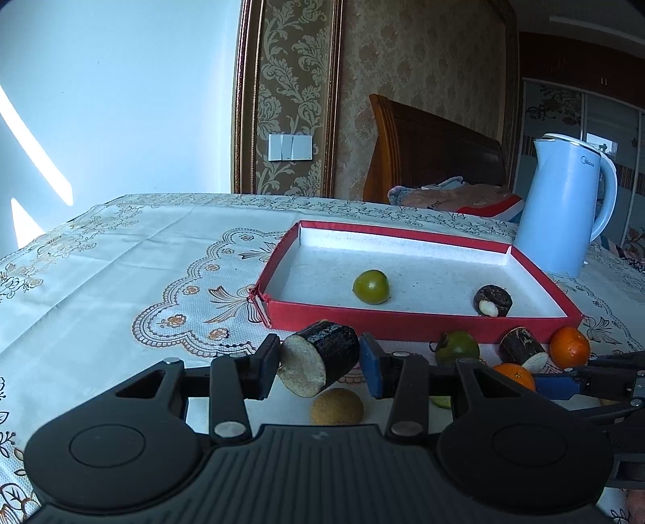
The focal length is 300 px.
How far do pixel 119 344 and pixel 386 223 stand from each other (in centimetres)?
45.1

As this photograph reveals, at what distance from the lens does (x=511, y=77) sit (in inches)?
81.15

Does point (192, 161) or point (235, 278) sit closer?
point (235, 278)

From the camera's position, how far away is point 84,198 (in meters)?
0.665

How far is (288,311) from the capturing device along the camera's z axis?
226mm

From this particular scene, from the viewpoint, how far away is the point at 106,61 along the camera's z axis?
53.5 cm

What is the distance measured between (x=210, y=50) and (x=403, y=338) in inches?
36.74

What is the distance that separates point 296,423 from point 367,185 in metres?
1.248

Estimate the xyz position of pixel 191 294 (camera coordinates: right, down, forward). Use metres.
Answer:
(-0.127, 0.026, 0.279)

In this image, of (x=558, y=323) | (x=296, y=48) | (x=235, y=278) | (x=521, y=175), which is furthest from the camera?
(x=521, y=175)

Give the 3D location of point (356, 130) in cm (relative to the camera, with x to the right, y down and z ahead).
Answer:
(15.5, -58.3, 118.4)

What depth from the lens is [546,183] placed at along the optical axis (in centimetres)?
38.2

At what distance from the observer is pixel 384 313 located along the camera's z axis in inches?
8.64

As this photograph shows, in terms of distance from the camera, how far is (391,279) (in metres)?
0.336

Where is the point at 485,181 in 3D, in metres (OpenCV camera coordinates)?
(1.261, -0.662, 1.982)

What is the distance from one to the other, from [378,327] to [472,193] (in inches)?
57.66

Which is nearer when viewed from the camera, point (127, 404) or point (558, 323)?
point (127, 404)

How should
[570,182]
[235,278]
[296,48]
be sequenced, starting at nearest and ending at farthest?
1. [235,278]
2. [570,182]
3. [296,48]

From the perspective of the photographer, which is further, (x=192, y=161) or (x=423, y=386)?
(x=192, y=161)

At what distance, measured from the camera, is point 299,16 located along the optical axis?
763mm

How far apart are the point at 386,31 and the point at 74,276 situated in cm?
149.8

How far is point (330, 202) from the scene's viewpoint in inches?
25.14

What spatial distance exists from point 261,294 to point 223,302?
5.5 cm
